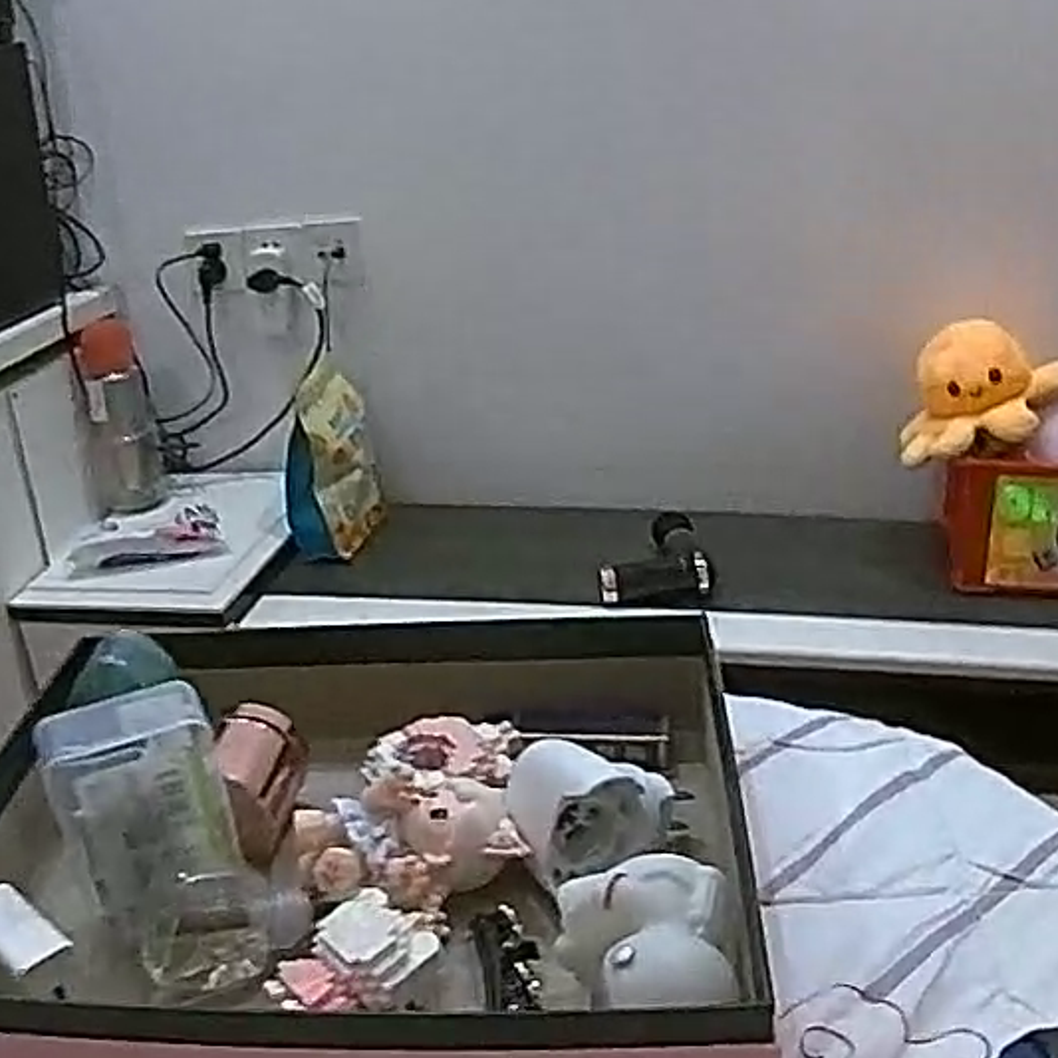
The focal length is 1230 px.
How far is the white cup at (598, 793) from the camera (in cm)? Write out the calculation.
Actual size ≈ 5.1 cm
Edge pixels: (514, 829), (650, 772)
Size in the image = sqrt((650 - 514)^2 + (829 - 772)^2) = 147 px
Depth = focal length * actual size / size in the image = 1230 * 5.1 / 147 = 42.7 cm
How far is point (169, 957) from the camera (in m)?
0.399
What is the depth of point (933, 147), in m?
1.245
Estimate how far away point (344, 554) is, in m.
1.491
